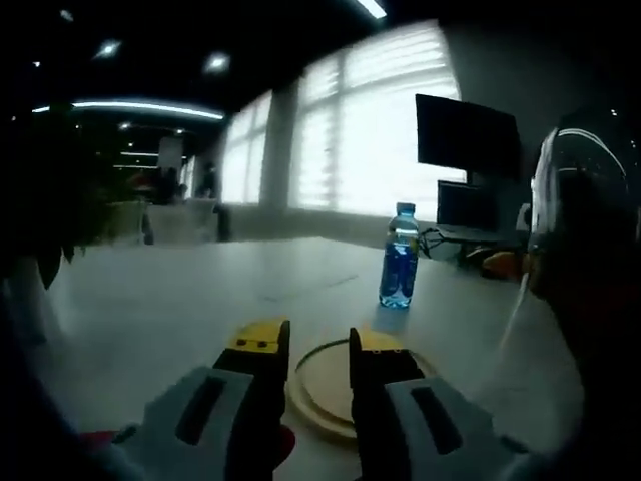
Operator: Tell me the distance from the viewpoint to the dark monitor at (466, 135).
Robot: From where the picture was taken, the dark monitor at (466, 135) is about 31.8 inches away.
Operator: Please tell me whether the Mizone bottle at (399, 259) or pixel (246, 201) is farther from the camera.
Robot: Measured from the camera, the farther of the Mizone bottle at (399, 259) and pixel (246, 201) is pixel (246, 201).
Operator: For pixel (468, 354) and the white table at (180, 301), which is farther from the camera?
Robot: From the camera's viewpoint, the farther of pixel (468, 354) and the white table at (180, 301) is the white table at (180, 301).
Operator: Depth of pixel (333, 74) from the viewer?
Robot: The image puts pixel (333, 74) at a depth of 71.0 inches.
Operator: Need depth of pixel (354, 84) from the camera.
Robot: Looking through the camera, pixel (354, 84) is about 64.9 inches away.
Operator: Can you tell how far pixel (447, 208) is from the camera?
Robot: Pixel (447, 208) appears at a camera distance of 37.4 inches.
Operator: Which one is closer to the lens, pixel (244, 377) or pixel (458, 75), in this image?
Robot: Of the two, pixel (244, 377) and pixel (458, 75), the one nearest the camera is pixel (244, 377).
